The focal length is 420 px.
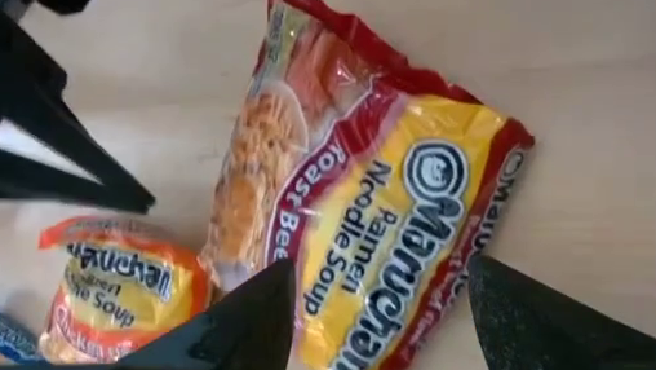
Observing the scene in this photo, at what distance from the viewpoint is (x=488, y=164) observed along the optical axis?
135 mm

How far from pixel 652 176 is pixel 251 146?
144 millimetres

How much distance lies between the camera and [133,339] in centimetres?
20.2

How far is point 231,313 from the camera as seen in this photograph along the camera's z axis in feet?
0.232

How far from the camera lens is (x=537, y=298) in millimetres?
74

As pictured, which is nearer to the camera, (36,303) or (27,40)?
(27,40)

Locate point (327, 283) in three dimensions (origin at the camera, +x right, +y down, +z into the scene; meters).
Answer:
(0.000, 0.036, 0.153)

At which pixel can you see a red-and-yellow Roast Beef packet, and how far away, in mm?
(371, 216), 146 mm

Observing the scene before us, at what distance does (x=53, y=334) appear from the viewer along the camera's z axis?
229 mm

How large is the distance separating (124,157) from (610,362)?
29.1 cm

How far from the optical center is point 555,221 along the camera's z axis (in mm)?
142

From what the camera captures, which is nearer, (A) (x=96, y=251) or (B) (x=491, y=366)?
(B) (x=491, y=366)

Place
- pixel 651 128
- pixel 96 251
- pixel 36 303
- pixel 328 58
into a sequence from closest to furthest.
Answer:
pixel 651 128 → pixel 328 58 → pixel 96 251 → pixel 36 303

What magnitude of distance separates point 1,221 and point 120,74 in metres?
0.229

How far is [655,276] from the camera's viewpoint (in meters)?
0.126

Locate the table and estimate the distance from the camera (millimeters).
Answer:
[630, 87], 129 millimeters

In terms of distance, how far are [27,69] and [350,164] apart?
0.127 m

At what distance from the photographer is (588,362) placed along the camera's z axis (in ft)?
0.192

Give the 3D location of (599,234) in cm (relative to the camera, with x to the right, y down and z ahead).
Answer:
(9.0, 1.6, 13.4)

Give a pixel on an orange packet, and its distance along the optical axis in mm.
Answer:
(112, 293), 210 mm
